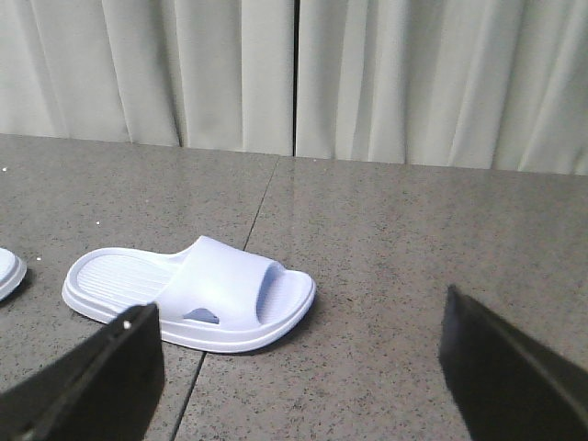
Operator: Which of the spot at pixel <333, 31> and the spot at pixel <319, 379> is the camera farther from?
Robot: the spot at pixel <333, 31>
Operator: Which of the spot at pixel <277, 77> and the spot at pixel <236, 417> is the camera farther from?
Robot: the spot at pixel <277, 77>
Operator: Which of the spot at pixel <358, 103> and the spot at pixel <526, 297> is the camera farther from?
Robot: the spot at pixel <358, 103>
